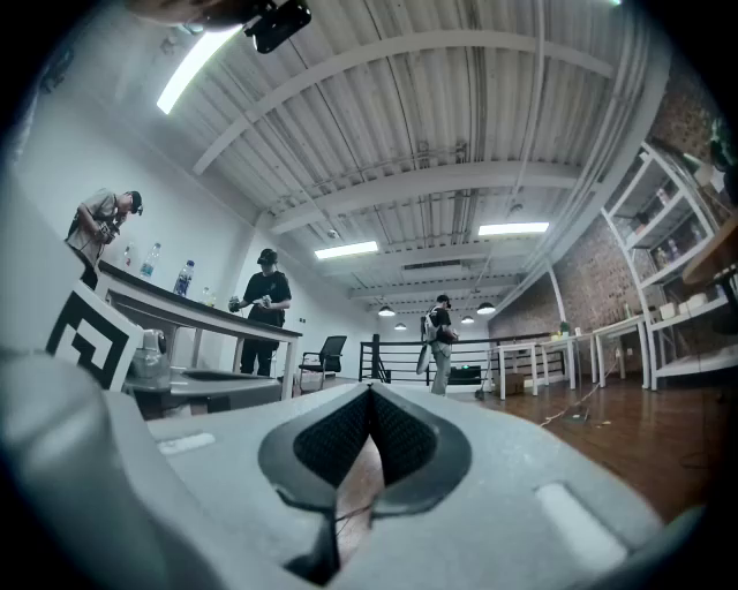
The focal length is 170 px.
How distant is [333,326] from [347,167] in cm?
388.8

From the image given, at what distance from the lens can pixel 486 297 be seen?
5734mm

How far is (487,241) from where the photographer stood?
10.699 feet

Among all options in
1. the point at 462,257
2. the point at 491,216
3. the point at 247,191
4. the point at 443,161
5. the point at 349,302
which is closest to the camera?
the point at 443,161

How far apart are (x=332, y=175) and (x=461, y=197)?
78.94 inches

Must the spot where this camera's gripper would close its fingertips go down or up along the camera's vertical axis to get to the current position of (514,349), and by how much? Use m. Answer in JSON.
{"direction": "down", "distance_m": 0.731}

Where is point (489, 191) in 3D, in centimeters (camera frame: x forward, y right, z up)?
(218.0, 183.9, 162.0)

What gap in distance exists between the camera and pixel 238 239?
2260mm

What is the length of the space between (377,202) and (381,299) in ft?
13.095

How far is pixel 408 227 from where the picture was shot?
10.367 ft

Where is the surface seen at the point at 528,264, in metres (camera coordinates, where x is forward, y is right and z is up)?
(3.365, 3.832, 0.743)

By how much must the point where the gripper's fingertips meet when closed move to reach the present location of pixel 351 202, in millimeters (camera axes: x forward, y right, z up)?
(2139, -291, 1350)

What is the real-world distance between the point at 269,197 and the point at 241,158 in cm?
78.6

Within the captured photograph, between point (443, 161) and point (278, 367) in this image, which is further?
point (278, 367)

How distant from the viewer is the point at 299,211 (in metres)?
2.519

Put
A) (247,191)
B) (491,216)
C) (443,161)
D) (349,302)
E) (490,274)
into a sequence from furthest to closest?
(349,302), (490,274), (491,216), (247,191), (443,161)

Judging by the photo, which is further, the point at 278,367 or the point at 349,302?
the point at 349,302

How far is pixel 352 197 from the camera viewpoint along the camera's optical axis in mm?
2222

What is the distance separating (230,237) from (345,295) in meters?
3.742

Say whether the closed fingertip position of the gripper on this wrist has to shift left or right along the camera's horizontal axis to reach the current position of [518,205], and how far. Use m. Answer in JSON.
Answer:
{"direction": "right", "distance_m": 1.949}

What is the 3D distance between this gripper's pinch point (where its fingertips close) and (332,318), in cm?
482.6

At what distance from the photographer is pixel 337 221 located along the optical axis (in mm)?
3055

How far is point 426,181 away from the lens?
1.913 m

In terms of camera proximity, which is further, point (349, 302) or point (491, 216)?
point (349, 302)

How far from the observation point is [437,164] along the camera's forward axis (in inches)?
75.93

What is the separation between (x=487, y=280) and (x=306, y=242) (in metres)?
5.166

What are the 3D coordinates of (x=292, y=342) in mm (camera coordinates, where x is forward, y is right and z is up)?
(1138, -567, -341)
